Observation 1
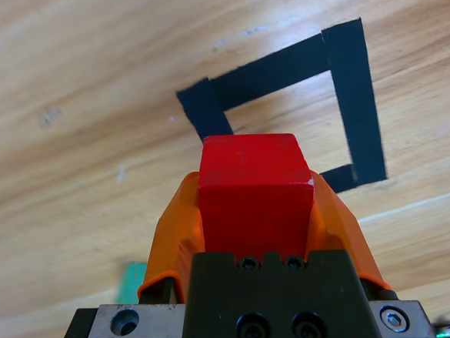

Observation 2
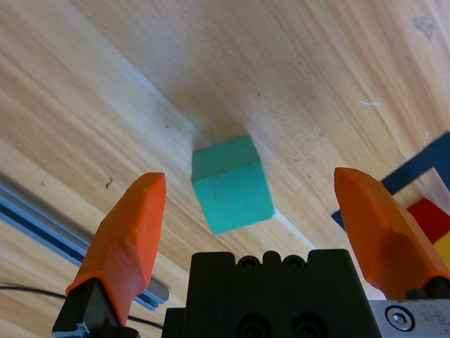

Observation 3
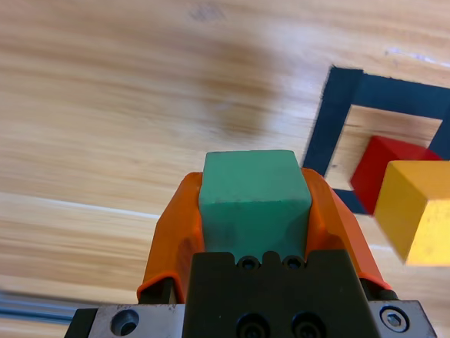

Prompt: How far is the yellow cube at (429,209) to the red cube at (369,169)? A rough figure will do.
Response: 7 centimetres.

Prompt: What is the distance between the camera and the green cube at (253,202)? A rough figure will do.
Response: 12 centimetres.

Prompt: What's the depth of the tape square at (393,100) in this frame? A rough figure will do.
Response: 19 centimetres.

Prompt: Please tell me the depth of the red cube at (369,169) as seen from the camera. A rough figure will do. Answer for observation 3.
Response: 20 centimetres.

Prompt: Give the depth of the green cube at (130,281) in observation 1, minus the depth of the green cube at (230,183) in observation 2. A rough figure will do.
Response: 6 centimetres.

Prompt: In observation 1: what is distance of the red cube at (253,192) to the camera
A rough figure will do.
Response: 10 centimetres.

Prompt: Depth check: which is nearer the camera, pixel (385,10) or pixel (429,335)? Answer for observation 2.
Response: Pixel (429,335).

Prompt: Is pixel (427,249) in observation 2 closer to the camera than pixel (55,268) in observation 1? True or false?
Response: True.

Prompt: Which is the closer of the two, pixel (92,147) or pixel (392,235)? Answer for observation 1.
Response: Pixel (92,147).

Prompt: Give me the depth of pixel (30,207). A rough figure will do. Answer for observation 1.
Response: 21 centimetres.

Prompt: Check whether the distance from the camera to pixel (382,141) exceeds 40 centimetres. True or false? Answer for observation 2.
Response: False.

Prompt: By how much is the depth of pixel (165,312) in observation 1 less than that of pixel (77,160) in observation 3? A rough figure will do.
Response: 14 centimetres.

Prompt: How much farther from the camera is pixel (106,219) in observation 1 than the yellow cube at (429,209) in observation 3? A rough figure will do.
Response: 9 centimetres.

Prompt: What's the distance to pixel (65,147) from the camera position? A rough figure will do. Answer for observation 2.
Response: 19 centimetres.

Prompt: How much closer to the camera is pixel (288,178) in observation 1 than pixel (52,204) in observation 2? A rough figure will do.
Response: 11 centimetres.

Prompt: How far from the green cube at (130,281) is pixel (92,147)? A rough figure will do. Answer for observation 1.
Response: 10 centimetres.

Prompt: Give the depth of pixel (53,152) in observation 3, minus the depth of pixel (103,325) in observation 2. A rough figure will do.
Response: 13 centimetres.

